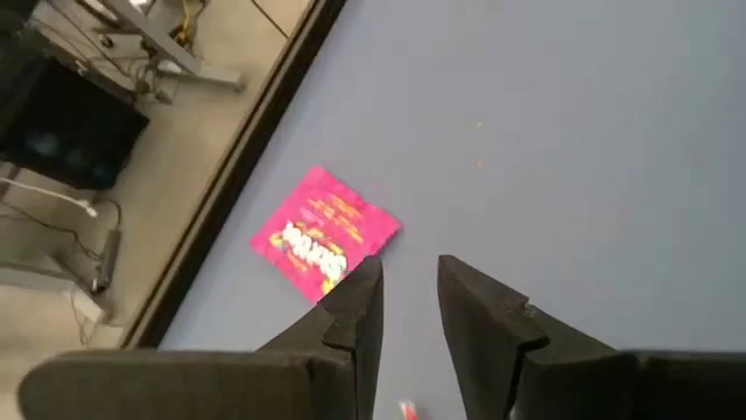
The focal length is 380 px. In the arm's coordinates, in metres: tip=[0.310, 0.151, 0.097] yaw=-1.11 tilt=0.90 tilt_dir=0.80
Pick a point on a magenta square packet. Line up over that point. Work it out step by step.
Magenta square packet: at (324, 229)
Spot straight below the gripper: (475, 336)
Offset right in the image ≈ -0.089 m
Offset up in the image ≈ 0.074 m
Image right, in the arm's axes = (cos(yaw), sin(yaw)) = (cos(-1.11), sin(-1.11)) = (0.445, -0.896)
Image up, in the arm's axes = (-sin(yaw), cos(yaw)) = (0.896, 0.445)
Move = offset right × image right + offset up × image up = -0.089 × (0.445, -0.896) + 0.074 × (0.896, 0.445) = (0.027, 0.113) m
Goal = tip + move = (0.310, 0.151) + (0.027, 0.113) = (0.337, 0.264) m
Length of the move = √(0.027² + 0.113²) = 0.116 m
Lined up to begin with (within 0.02 m)? 0.116 ≥ 0.02, so no
